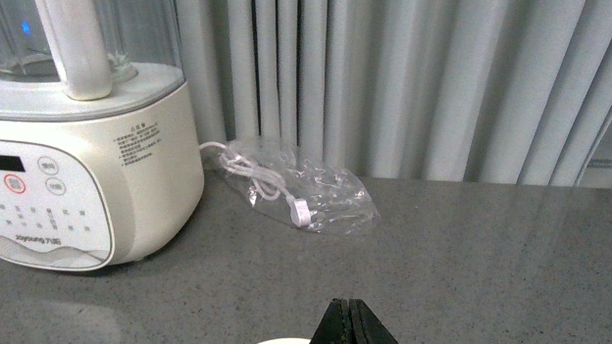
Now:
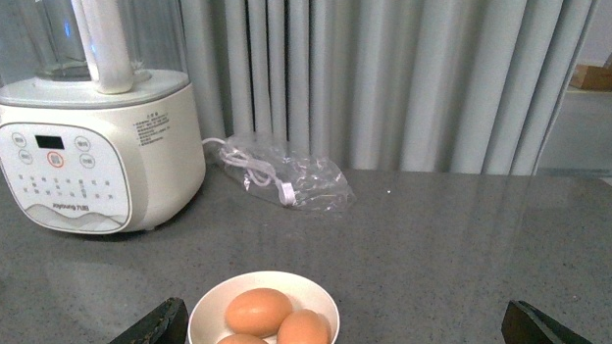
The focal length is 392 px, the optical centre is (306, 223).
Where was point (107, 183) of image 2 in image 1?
[82, 213]
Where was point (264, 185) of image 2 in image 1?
[272, 199]
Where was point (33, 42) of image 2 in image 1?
out of view
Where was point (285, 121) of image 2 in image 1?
[296, 122]
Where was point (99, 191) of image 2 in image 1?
[73, 222]
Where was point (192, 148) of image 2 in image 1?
[188, 162]
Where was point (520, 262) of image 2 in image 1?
[585, 305]
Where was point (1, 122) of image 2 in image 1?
out of view
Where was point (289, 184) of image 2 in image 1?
[304, 202]
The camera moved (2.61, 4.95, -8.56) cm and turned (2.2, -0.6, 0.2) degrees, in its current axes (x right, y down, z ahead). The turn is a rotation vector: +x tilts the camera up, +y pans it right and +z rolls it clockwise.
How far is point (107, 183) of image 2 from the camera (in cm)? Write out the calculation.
Same point in image 1: (82, 213)
Lens distortion: small
Corrected for the turn = (82, 213) rotated by (-2.2, 0.6, -0.2) degrees = (87, 229)
Shift in y = 229 − 183 = 46 px
Pixels from centre = 229 − 223 = 6 px
Depth = (focal length × move down − pixels from centre × move ahead) / shift = (392 × 4.95 − 6 × (-8.56)) / 46 = (1940.4 − (-51.36)) / 46 = 1991.76 / 46 = 43.3 cm
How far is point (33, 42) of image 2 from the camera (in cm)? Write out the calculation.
Same point in image 1: out of view, so can't triangulate
Depth ≈ 44.2 cm
